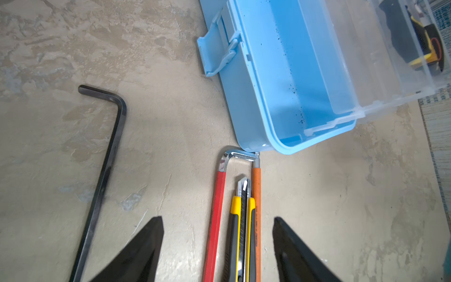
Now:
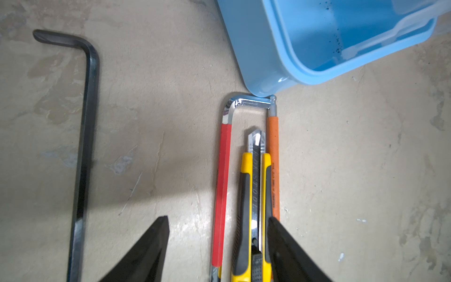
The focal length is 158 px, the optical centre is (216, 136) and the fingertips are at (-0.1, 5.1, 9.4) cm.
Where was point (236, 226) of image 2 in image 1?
[224, 264]
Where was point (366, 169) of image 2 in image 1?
[325, 214]
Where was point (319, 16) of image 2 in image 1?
[289, 97]
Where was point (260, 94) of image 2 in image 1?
[248, 149]
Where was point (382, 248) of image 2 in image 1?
out of view
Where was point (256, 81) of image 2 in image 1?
[245, 141]
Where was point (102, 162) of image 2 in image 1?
[113, 199]
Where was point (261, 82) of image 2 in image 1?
[250, 142]
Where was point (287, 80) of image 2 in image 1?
[269, 146]
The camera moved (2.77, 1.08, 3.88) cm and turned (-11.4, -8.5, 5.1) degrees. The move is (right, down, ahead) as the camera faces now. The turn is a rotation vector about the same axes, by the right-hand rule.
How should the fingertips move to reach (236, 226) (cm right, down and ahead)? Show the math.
Match in image 1: (224, 264)
Lens distortion: small
Corrected for the turn = (224, 264) rotated by (11.4, 8.5, -5.1) degrees = (254, 219)
Parallax in x = 254 − 236 = 18 px
Pixels from centre = 254 − 216 = 38 px
Depth = (focal length × move right − pixels from centre × move ahead) / parallax = (158 × 2.77 − 38 × 3.88) / 18 = (437.66 − 147.44) / 18 = 290.22 / 18 = 16.1 cm
Right of the camera ≈ 2.1 cm
Down from the camera ≈ 8.6 cm
From the fingertips = (right, down, depth) − fingertips = (2.1, 8.6, 16.1) − (-0.1, 5.1, 9.4) = (2.2, 3.5, 6.7) cm
Is that point where the fingertips would close? no
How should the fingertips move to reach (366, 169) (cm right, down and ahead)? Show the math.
Match in image 1: (325, 214)
Lens distortion: small
Corrected for the turn = (325, 214) rotated by (11.4, 8.5, -5.1) degrees = (359, 174)
Parallax in x = 359 − 366 = -7 px, too small to triangulate
Depth by eye ≈ 20.2 cm
Right of the camera ≈ 19.3 cm
Down from the camera ≈ 4.0 cm
From the fingertips = (right, down, depth) − fingertips = (19.3, 4.0, 20.2) − (-0.1, 5.1, 9.4) = (19.4, -1.1, 10.8) cm
Is that point where the fingertips would close? no
